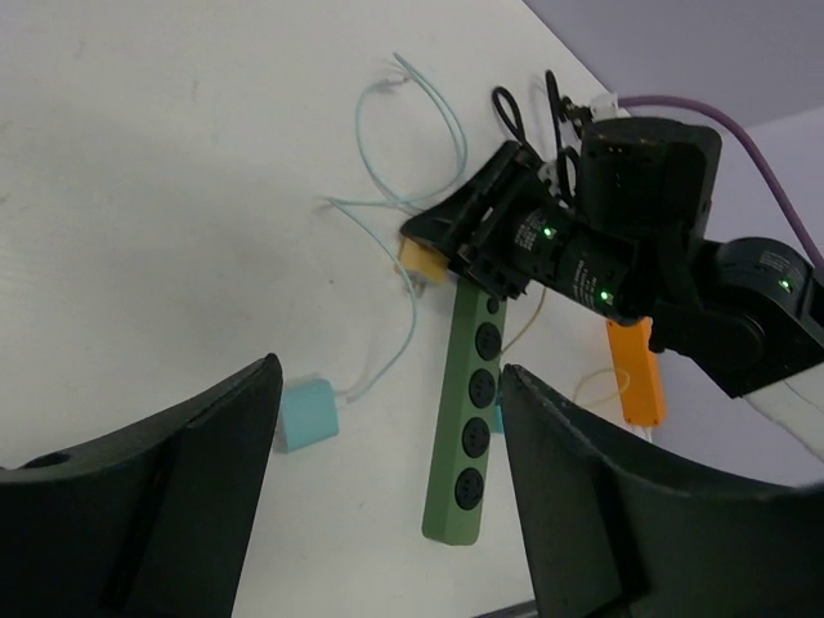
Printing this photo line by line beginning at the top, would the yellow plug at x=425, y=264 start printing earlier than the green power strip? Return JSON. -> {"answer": "yes"}
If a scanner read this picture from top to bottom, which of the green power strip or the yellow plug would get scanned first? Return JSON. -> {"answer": "the yellow plug"}
